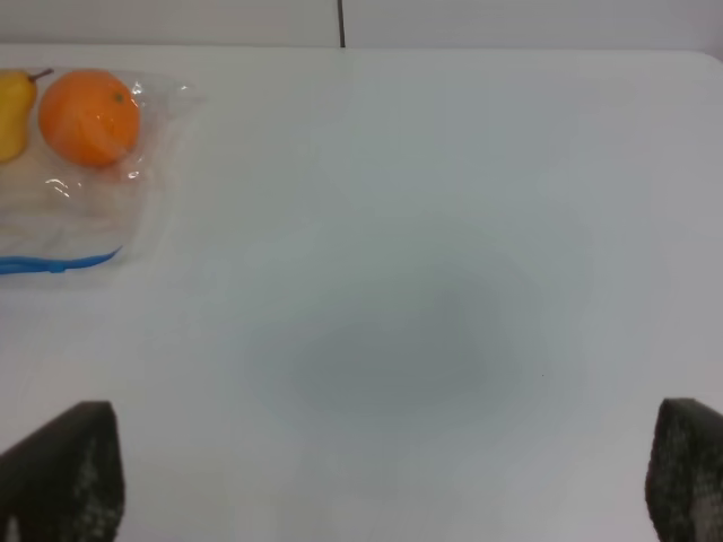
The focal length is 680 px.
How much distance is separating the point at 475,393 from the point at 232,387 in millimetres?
152

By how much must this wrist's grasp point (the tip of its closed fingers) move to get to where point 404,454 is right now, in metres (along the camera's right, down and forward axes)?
(0.022, 0.073, 0.274)

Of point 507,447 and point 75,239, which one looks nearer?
point 507,447

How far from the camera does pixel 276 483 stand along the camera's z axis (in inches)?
15.36

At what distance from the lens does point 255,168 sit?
564mm

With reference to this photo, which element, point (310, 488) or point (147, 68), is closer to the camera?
point (310, 488)

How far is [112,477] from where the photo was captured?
0.379 ft

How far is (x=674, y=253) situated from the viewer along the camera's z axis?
0.474 m

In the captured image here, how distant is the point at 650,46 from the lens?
0.640m

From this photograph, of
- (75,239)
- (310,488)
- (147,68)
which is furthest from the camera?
(147,68)

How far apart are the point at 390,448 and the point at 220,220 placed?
0.756ft

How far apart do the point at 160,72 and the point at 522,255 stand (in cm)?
39.2

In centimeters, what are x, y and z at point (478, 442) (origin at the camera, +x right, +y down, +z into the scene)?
(6.9, 9.6, 39.5)

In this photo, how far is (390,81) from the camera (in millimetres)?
628

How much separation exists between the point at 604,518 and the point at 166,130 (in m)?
0.458

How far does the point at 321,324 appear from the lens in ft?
1.514

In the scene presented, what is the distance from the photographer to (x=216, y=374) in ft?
1.444

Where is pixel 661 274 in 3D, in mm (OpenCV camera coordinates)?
(204, 0, 463)

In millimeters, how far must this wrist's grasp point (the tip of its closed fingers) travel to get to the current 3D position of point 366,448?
289

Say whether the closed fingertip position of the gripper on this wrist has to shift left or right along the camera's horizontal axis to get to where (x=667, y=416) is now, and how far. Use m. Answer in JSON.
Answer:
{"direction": "right", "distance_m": 0.046}

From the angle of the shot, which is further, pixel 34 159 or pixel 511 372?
pixel 34 159

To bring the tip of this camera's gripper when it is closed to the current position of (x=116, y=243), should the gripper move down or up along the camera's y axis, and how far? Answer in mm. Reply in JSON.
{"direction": "up", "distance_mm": 54}

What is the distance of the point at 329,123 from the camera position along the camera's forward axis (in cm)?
59.6

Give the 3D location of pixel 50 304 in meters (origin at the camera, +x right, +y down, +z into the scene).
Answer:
(-0.215, 0.020, 0.479)

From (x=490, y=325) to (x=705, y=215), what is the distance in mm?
187

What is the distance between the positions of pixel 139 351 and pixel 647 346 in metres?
0.325

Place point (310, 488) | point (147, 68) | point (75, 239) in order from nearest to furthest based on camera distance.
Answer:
point (310, 488)
point (75, 239)
point (147, 68)
